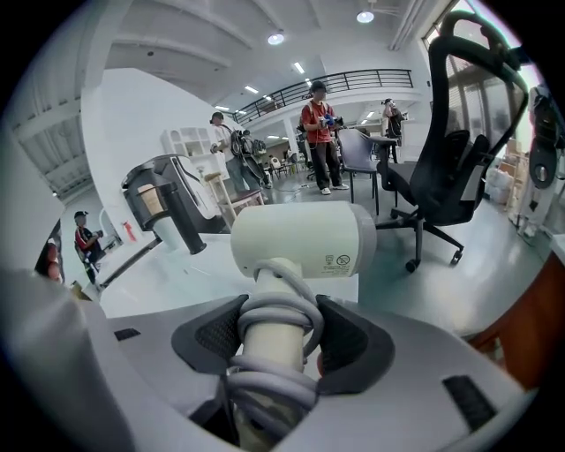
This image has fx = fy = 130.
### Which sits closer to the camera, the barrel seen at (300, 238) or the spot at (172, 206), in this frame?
barrel seen at (300, 238)

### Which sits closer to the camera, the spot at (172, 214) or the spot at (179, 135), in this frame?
spot at (172, 214)

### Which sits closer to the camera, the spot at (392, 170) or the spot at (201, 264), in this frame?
spot at (201, 264)

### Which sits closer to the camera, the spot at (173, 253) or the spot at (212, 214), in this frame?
spot at (173, 253)

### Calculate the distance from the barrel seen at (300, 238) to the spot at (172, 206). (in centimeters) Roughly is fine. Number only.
30

